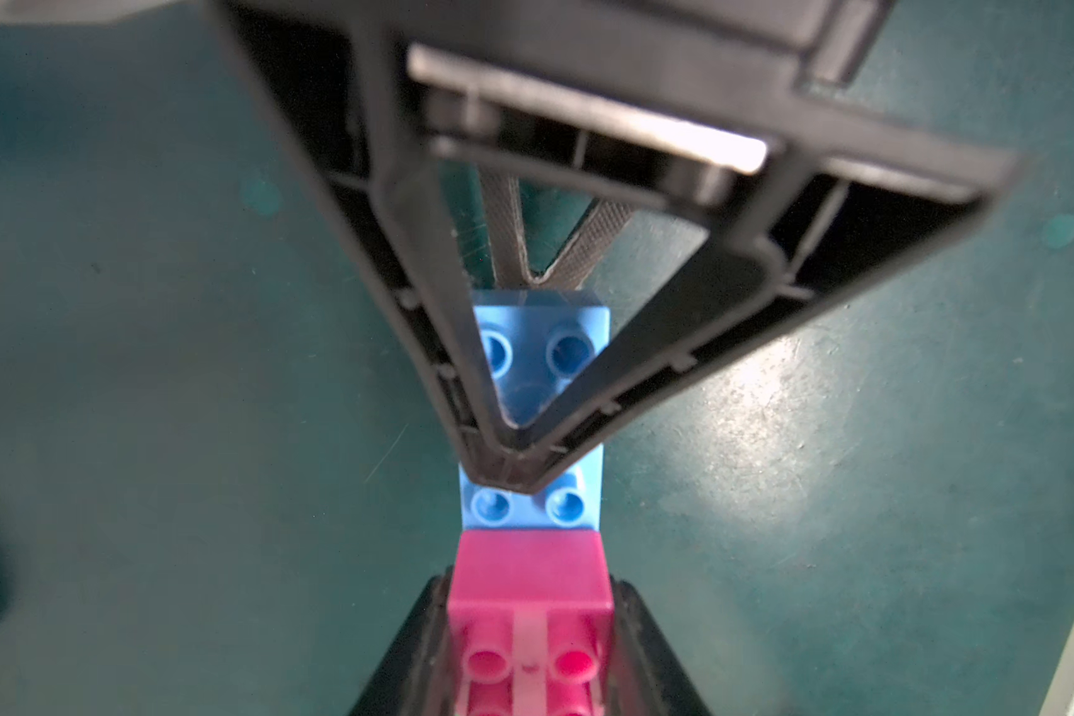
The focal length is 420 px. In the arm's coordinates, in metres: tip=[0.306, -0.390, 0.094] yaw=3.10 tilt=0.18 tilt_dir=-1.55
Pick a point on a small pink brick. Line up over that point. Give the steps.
Small pink brick: at (528, 565)
Where the gripper would land: (536, 607)
Error right in the image ≈ -0.001 m
Error up in the image ≈ 0.015 m
Image right, in the arm's axes = (cos(yaw), sin(yaw)) = (cos(3.10), sin(3.10)) = (-0.999, 0.042)
Image up, in the arm's axes = (-sin(yaw), cos(yaw)) = (-0.042, -0.999)
Move = error right × image right + error up × image up = -0.001 × (-0.999, 0.042) + 0.015 × (-0.042, -0.999) = (0.000, -0.015) m
Target = tip + move = (0.306, -0.390) + (0.000, -0.015) = (0.306, -0.405) m
Length of the move = √(0.000² + (-0.015)²) = 0.015 m
Lined up before moving (within 0.02 m)? 0.015 < 0.02, so yes
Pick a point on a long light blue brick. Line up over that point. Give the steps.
Long light blue brick: at (528, 356)
Where the gripper would land: (536, 607)
Error right in the image ≈ -0.001 m
Error up in the image ≈ 0.053 m
Image right, in the arm's axes = (cos(yaw), sin(yaw)) = (cos(3.10), sin(3.10)) = (-0.999, 0.042)
Image up, in the arm's axes = (-sin(yaw), cos(yaw)) = (-0.042, -0.999)
Move = error right × image right + error up × image up = -0.001 × (-0.999, 0.042) + 0.053 × (-0.042, -0.999) = (-0.001, -0.053) m
Target = tip + move = (0.306, -0.390) + (-0.001, -0.053) = (0.305, -0.443) m
Length of the move = √((-0.001)² + (-0.053)²) = 0.053 m
Lined up before moving (within 0.02 m)? 0.053 ≥ 0.02, so no
